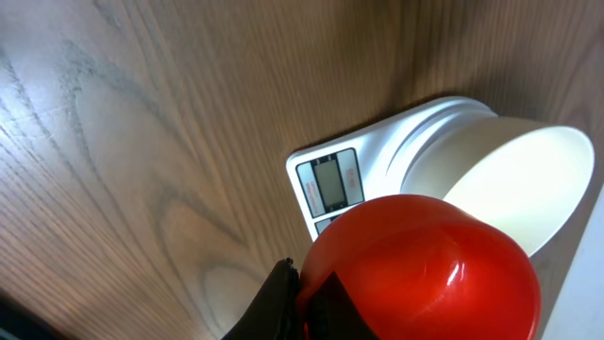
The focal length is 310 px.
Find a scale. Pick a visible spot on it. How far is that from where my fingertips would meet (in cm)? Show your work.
Where the fingertips would meet: pixel (301, 278), depth ≈ 9.5 cm
Scale: pixel (346, 171), depth ≈ 28.2 cm
Ahead = object depth − fingertip depth = 28.2 − 9.5 = 18.7 cm
Right of the fingertips ≈ 3.9 cm
Down from the fingertips ≈ -3.3 cm
Distance = √(ahead² + right² + down²) = √(18.7² + 3.9² + (-3.3)²) = 19.4 cm
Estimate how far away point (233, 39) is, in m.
0.214
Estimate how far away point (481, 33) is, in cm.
27.3
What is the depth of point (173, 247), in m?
0.289
